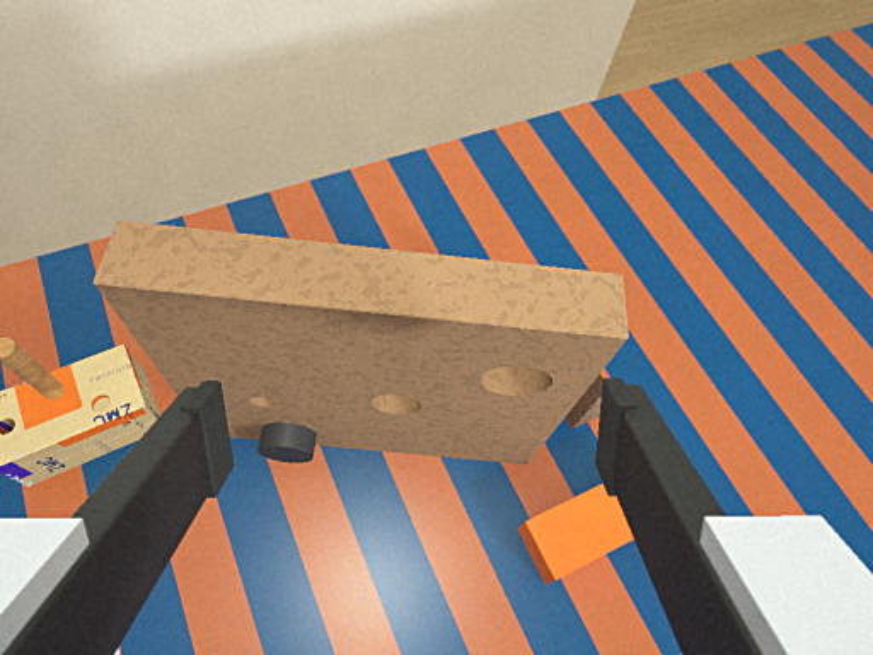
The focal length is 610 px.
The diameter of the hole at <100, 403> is 9 mm.
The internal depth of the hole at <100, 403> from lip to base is 4 mm.
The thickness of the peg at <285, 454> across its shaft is 28 mm.
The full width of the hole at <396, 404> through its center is 23 mm.
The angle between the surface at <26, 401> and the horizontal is 0°.
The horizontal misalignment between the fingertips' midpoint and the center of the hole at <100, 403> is 156 mm.
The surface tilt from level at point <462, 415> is 90°.
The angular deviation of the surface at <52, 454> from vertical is 1°.
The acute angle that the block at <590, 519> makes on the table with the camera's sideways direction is 25°.
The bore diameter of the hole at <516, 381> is 29 mm.
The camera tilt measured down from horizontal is 61°.
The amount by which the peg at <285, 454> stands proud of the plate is 12 mm.
